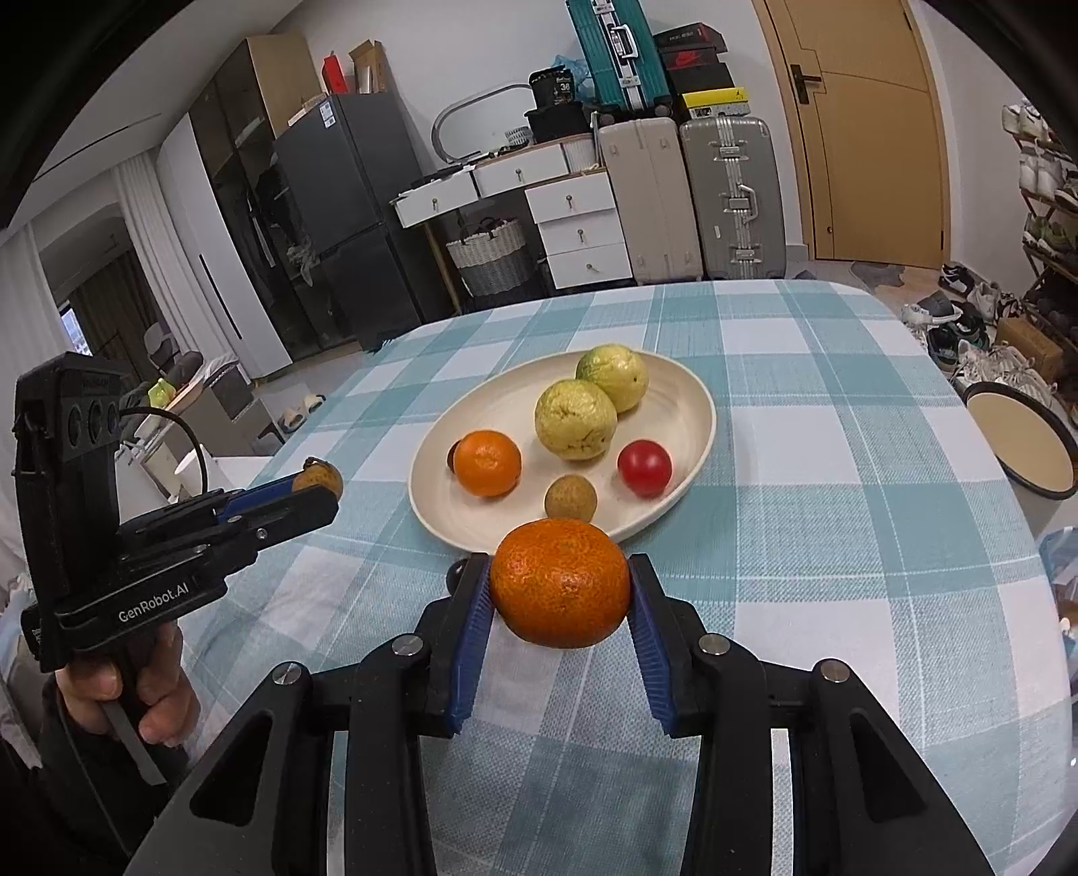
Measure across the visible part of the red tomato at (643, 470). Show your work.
Real size ≈ 2.7 cm
Opposite edges: (627, 486), (665, 450)
Size in pixels = √((665 − 627)² + (486 − 450)²) = 52 px
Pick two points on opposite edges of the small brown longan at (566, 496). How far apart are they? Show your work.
Real size ≈ 2.6 cm
Opposite edges: (546, 494), (597, 500)
Size in pixels = √((597 − 546)² + (500 − 494)²) = 51 px
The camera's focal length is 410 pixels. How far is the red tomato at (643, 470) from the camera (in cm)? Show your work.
Depth = focal length × real size / size in pixels = 410 × 2.7 / 52 = 21.3 cm
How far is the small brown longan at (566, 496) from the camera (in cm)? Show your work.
Depth = focal length × real size / size in pixels = 410 × 2.6 / 51 = 20.9 cm
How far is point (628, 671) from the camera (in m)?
0.158
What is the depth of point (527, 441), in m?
0.292
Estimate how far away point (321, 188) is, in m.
1.472
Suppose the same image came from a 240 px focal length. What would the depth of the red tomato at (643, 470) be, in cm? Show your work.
Depth = focal length × real size / size in pixels = 240 × 2.7 / 52 = 12.5 cm
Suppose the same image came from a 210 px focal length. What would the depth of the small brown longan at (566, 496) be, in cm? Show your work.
Depth = focal length × real size / size in pixels = 210 × 2.6 / 51 = 10.7 cm
